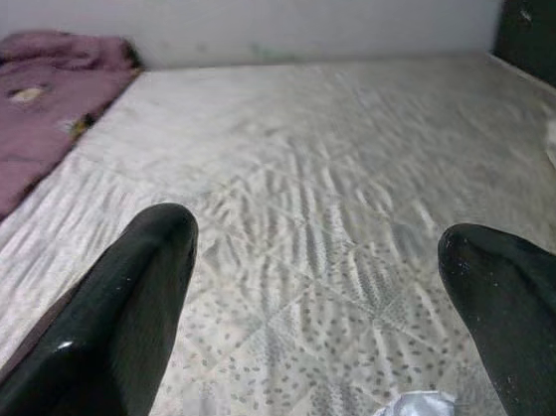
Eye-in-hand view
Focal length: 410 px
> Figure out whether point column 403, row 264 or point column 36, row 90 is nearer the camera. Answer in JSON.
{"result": "point column 403, row 264"}
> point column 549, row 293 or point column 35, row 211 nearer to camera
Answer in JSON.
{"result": "point column 549, row 293"}
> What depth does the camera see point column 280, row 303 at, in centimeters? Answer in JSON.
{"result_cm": 51.6}
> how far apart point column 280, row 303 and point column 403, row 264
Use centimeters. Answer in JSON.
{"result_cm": 18.3}
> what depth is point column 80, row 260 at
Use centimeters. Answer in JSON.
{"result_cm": 61.1}
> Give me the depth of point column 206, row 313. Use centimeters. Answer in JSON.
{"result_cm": 51.1}
